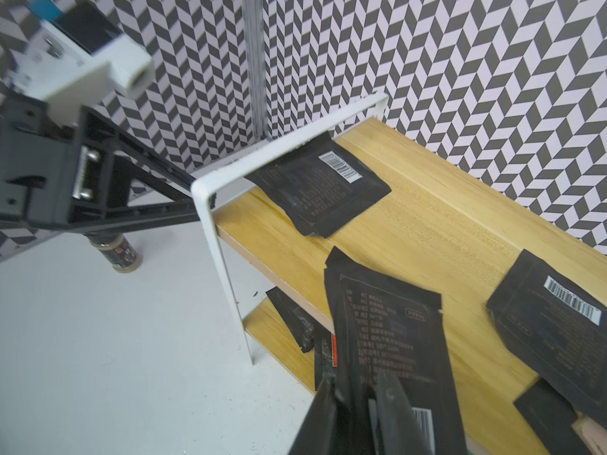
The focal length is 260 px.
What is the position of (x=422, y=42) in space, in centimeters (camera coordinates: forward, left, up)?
(40.1, -19.5, 28.1)

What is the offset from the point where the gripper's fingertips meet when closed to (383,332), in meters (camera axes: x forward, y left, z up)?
(0.021, -0.018, 0.009)

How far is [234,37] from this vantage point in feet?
1.963

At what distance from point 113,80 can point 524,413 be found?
0.311 meters

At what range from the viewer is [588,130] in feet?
1.016

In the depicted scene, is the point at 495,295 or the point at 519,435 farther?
the point at 495,295

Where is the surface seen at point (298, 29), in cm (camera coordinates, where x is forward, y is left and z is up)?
(54.4, 0.6, 37.9)

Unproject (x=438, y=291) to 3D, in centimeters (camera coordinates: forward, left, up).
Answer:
(14.9, -8.5, -3.8)

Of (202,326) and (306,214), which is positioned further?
(202,326)

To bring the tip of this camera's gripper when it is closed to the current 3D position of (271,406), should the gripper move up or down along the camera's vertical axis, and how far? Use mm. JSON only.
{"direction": "down", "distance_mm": 201}

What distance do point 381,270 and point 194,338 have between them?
15.55 inches

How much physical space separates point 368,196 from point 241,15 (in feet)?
1.928

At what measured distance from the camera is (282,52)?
0.598 metres

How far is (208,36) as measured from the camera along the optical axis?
22.19 inches

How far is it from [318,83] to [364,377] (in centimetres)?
59.9

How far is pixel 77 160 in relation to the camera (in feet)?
0.543

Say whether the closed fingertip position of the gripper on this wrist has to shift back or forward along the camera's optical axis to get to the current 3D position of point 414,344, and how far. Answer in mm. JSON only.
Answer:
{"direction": "forward", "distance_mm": 21}

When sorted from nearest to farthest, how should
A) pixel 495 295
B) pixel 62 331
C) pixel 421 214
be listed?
pixel 495 295 < pixel 421 214 < pixel 62 331

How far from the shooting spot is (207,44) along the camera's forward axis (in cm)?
57.1

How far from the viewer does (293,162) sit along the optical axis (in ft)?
0.644

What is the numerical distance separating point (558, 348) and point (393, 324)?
0.346 ft

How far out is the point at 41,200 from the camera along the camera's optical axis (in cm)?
15.7

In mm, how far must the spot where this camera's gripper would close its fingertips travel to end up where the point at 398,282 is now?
68

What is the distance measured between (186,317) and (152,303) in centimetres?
6.3

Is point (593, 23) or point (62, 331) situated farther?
point (62, 331)

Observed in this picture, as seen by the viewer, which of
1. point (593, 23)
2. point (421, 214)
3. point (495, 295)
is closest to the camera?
point (495, 295)

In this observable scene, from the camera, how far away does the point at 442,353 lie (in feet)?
0.368
